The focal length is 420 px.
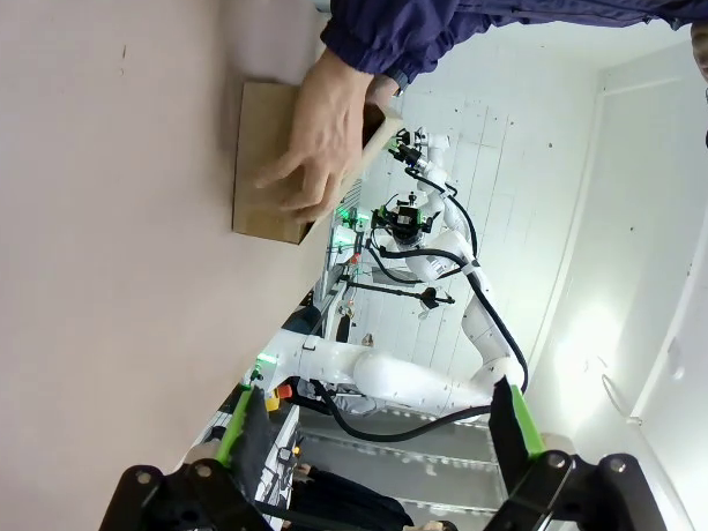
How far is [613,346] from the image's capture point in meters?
2.359

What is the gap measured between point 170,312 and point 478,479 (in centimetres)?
369.9

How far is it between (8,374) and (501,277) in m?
3.639

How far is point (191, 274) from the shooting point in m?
0.410

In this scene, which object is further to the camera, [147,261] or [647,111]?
[647,111]

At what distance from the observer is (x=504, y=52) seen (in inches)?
115.32

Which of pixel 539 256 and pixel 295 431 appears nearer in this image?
pixel 295 431

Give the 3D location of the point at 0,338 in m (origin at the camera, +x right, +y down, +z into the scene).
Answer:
(-0.200, 0.041, 0.174)

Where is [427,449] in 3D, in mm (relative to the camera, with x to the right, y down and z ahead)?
(702, 1746, 3669)

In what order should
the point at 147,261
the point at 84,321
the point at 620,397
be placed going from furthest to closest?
the point at 620,397 > the point at 147,261 > the point at 84,321

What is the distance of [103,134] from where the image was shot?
0.772ft

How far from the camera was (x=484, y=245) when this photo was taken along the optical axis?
343.9 centimetres

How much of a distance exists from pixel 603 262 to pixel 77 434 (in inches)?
125.83

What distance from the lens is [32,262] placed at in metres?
0.195

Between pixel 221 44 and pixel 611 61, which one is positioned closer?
pixel 221 44

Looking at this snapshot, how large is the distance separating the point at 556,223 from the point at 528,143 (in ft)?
2.364

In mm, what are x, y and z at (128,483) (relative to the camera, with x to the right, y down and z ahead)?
(-58, 56, 87)

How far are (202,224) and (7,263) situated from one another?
0.803ft

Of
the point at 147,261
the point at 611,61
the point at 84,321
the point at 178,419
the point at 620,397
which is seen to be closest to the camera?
the point at 84,321

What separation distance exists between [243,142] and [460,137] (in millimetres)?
3066

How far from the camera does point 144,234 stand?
12.36 inches

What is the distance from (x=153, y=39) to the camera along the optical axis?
255 millimetres

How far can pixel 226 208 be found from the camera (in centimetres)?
46.3
